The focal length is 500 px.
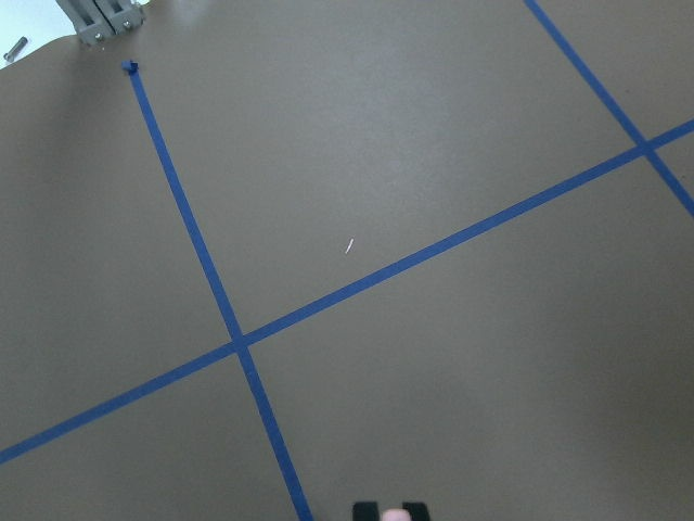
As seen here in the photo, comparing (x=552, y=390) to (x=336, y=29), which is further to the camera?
(x=336, y=29)

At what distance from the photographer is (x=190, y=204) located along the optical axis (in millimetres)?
472

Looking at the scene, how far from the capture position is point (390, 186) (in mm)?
457

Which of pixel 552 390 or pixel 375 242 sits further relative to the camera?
pixel 375 242

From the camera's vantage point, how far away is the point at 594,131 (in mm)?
453

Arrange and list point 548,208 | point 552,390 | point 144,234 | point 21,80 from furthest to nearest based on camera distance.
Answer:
point 21,80 > point 144,234 > point 548,208 > point 552,390

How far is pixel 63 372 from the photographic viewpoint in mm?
431

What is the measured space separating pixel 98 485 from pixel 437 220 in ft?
1.159

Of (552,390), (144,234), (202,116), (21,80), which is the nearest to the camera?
(552,390)

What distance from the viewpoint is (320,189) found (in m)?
0.463

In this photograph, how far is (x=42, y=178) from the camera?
49.9 cm

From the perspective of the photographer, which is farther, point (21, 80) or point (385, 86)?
point (21, 80)

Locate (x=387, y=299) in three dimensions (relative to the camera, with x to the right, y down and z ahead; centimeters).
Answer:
(3.3, 3.4, 42.3)

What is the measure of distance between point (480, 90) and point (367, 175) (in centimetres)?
13.9

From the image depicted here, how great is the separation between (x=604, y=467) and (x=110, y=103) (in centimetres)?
55.7

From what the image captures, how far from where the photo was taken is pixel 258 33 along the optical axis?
53.0 cm

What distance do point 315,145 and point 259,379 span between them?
22.1cm

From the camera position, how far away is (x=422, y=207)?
0.446m

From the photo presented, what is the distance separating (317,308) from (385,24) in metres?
0.305

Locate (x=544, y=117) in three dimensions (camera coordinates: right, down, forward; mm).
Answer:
(181, -130, 463)

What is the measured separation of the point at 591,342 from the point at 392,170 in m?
0.221

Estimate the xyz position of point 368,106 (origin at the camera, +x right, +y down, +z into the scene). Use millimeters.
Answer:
(19, -147, 487)

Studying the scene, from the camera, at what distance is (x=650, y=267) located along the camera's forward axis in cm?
40.8
